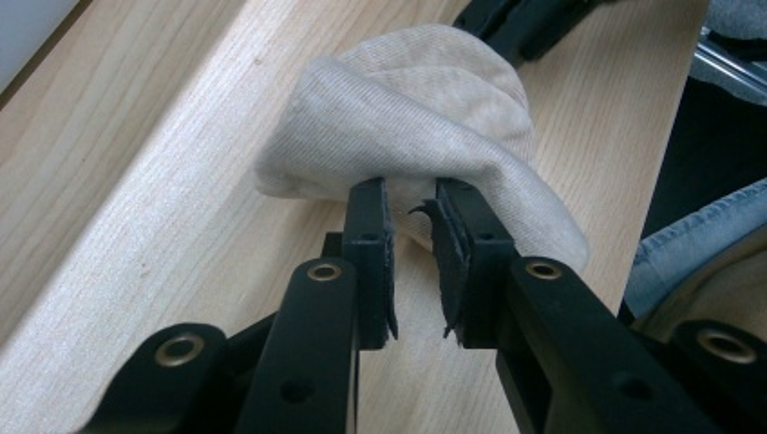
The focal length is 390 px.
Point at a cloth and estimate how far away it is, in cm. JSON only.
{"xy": [406, 113], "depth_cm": 9.1}
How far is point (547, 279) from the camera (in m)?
0.069
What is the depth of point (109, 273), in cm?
12.1
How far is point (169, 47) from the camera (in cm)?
13.9
